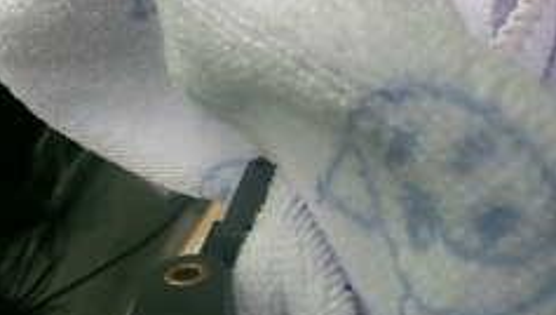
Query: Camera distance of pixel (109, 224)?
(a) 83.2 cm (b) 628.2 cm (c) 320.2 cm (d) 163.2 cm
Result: (d) 163.2 cm
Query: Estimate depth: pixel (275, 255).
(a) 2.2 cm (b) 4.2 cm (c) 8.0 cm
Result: (c) 8.0 cm
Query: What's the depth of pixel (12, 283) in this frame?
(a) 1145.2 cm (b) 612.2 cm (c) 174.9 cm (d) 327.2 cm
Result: (c) 174.9 cm
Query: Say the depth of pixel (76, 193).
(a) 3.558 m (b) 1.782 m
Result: (b) 1.782 m
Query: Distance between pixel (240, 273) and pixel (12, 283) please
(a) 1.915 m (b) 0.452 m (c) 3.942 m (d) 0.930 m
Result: (a) 1.915 m
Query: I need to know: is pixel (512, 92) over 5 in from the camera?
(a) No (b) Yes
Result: (a) No
